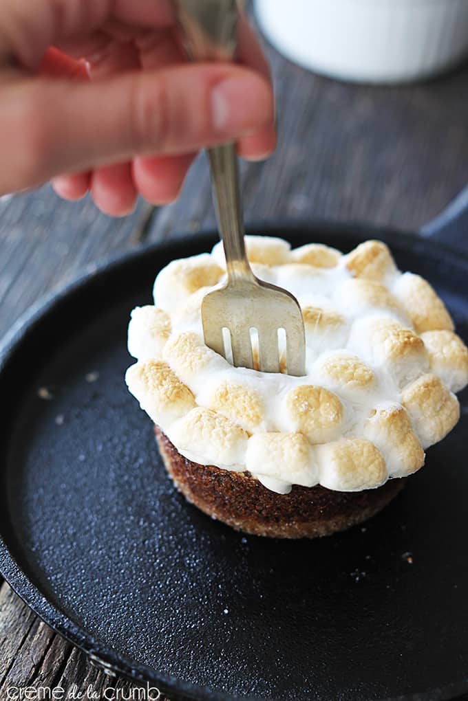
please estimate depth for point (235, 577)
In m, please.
0.305 m.

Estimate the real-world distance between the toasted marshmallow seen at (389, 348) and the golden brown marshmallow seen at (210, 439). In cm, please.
5.1 cm.

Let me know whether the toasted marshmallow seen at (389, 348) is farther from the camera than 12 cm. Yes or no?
Yes.

